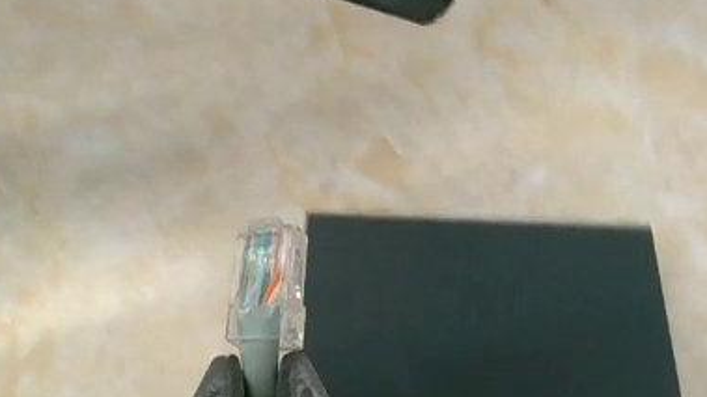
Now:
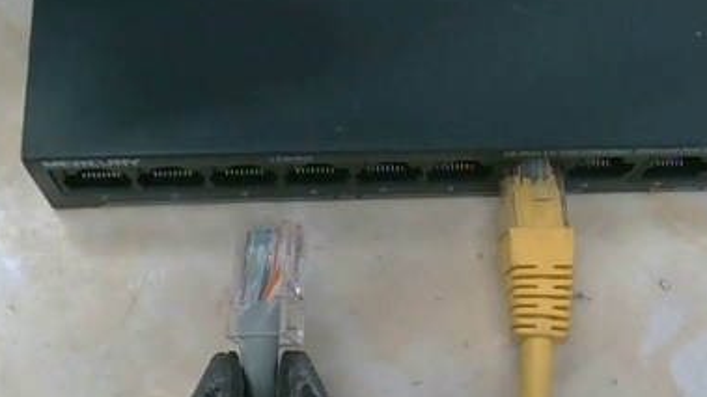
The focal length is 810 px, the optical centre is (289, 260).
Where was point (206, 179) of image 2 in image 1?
out of view
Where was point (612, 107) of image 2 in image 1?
out of view
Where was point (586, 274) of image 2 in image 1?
out of view
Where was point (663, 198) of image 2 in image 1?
out of view
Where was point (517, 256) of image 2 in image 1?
out of view
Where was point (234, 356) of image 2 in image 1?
on the gripper
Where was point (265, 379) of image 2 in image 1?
on the gripper
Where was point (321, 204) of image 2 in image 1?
out of view
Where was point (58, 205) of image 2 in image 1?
out of view
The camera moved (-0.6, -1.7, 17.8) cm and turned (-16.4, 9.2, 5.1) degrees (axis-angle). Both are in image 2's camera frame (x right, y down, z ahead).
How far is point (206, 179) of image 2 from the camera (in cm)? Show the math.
Match in image 1: out of view, so can't triangulate
Estimated depth ≈ 15.9 cm
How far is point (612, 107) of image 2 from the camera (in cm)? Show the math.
Match in image 1: out of view, so can't triangulate
Estimated depth ≈ 15.6 cm
